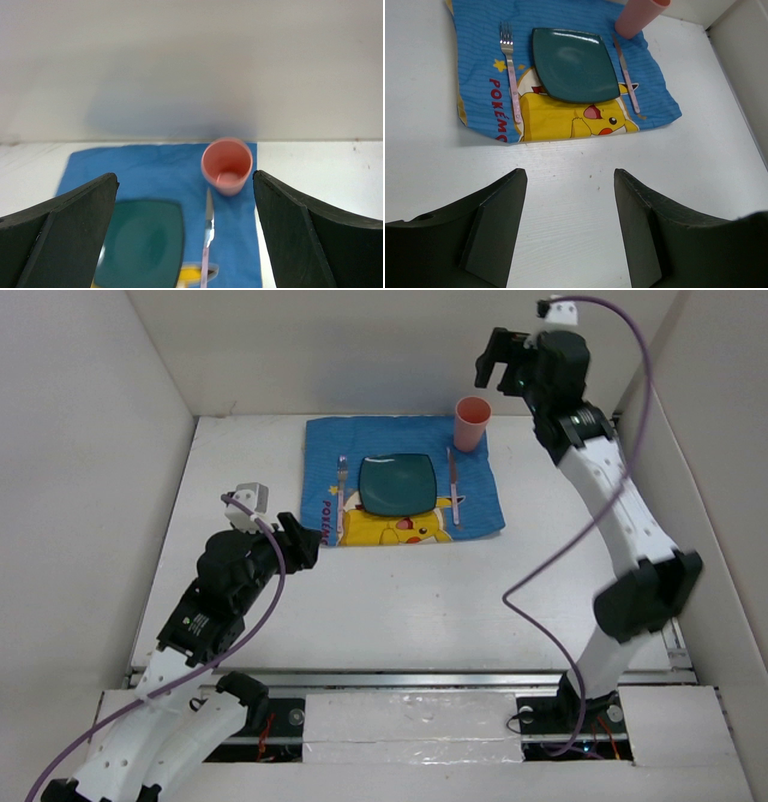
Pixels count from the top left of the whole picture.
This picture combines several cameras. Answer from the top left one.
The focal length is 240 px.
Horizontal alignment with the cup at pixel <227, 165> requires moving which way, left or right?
Right.

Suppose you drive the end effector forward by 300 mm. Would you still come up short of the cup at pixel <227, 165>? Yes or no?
No.

